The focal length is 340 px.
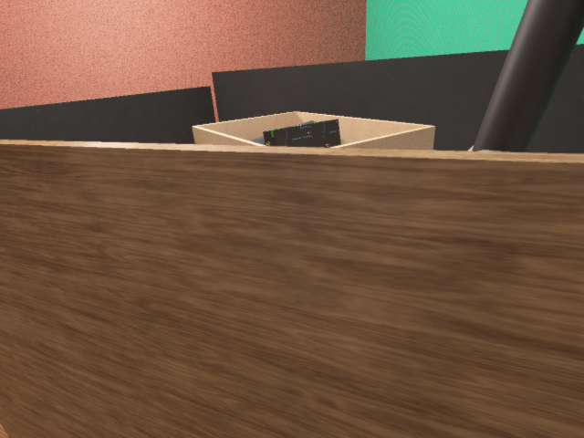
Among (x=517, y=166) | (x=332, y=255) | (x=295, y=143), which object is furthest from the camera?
(x=295, y=143)

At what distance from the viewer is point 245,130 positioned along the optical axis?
3.835 feet

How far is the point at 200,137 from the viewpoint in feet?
3.394

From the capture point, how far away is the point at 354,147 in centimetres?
67.8

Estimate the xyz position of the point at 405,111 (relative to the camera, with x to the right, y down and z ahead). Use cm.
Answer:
(40.0, -37.7, 118.2)

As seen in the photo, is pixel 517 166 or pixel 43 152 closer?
pixel 517 166

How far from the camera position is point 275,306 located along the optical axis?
0.946ft

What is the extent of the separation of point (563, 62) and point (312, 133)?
540 millimetres

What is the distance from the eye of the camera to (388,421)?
28.9 cm

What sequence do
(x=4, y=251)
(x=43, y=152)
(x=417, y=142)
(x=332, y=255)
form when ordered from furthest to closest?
(x=417, y=142)
(x=4, y=251)
(x=43, y=152)
(x=332, y=255)

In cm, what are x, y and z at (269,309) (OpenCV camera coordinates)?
(-1.9, 7.9, 29.3)

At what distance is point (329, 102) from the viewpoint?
1274 mm

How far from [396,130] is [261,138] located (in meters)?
0.397

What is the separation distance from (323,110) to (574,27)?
0.882 m

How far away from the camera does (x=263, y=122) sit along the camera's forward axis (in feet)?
3.921

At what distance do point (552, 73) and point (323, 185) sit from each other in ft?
1.631

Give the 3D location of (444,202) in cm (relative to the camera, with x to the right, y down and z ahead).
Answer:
(9.0, -1.0, 19.8)

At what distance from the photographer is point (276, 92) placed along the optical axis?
1342 mm

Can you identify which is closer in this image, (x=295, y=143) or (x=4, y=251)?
(x=4, y=251)

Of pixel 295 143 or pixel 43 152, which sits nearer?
pixel 43 152

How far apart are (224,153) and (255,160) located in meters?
0.026

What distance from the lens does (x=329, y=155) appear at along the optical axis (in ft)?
0.705

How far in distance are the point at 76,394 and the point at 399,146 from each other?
77.2 centimetres
